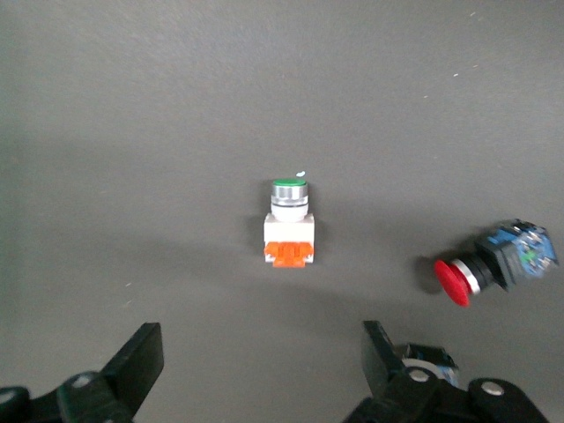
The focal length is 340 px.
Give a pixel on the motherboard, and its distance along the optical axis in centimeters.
Motherboard not found.
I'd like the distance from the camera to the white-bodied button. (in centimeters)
25.3
